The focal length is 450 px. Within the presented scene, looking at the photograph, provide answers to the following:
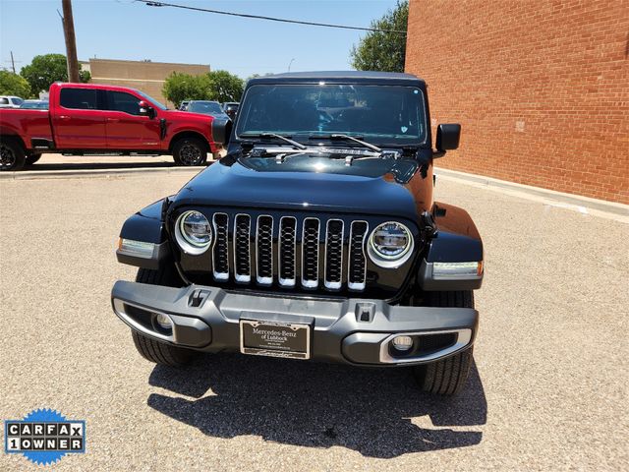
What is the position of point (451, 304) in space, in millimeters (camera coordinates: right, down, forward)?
(698, 348, 2312)

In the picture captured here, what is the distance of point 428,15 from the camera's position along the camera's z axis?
47.2ft

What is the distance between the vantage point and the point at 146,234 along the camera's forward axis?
245 cm

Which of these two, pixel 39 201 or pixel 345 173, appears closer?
pixel 345 173

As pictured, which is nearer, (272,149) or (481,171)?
(272,149)

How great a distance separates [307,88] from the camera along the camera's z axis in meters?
3.62

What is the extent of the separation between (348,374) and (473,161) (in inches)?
434

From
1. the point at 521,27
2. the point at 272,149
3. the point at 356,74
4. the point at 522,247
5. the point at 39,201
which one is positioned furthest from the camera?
the point at 521,27

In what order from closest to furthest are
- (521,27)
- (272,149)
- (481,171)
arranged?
(272,149) → (521,27) → (481,171)

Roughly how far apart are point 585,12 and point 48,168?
42.3 ft

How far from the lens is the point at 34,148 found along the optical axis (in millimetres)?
10820

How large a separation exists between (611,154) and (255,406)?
28.8 feet

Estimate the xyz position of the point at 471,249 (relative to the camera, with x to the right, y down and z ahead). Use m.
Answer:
(0.77, 0.07, 2.23)

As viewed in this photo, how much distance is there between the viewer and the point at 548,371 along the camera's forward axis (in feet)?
9.89

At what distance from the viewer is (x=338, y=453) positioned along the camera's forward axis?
2229mm

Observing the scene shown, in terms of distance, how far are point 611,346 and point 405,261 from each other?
7.30ft

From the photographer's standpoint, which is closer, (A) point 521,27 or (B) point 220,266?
(B) point 220,266

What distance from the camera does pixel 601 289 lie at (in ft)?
14.8

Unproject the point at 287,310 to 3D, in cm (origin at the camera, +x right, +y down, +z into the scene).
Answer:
(-12, 34, 208)

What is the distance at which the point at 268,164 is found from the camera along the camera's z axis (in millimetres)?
2750

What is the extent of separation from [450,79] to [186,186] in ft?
41.9

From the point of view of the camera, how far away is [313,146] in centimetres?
322

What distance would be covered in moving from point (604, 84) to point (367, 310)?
8972mm
